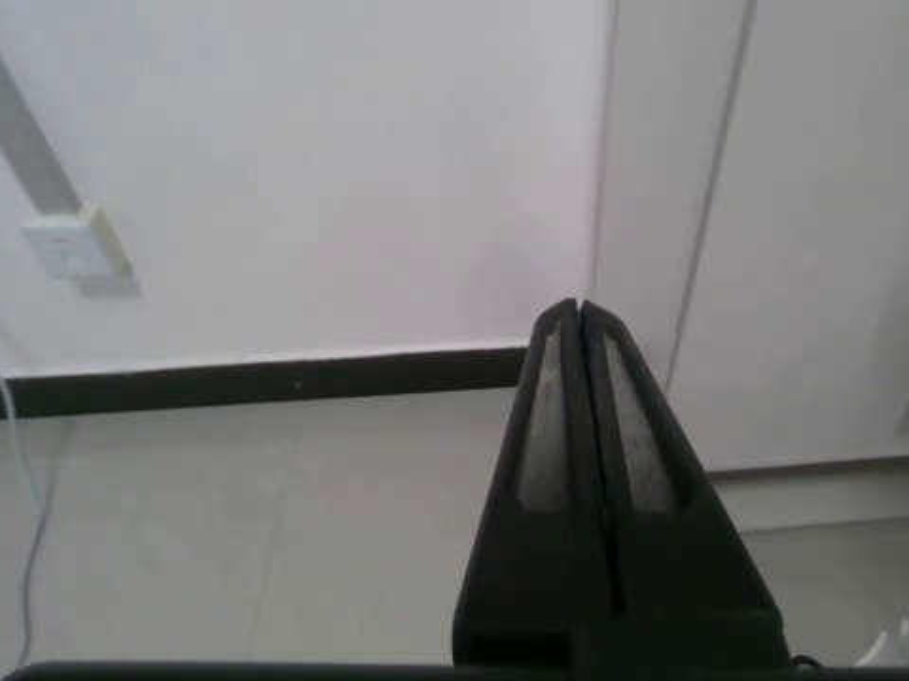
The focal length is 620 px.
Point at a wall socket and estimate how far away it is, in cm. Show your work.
Position in the image: (78, 241)
Edge pixels: (70, 215), (80, 277)
Apparent size = sqrt((80 - 70)**2 + (277 - 215)**2) = 63 px
Actual size ~ 6.4 cm
Distance from the camera = focal length * actual size / apparent size = 620 * 6.4 / 63 = 63.0 cm
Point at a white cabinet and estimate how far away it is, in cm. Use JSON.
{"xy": [834, 226], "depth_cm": 41.5}
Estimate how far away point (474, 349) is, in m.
0.757
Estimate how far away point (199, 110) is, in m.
0.554
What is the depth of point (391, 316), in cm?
71.9
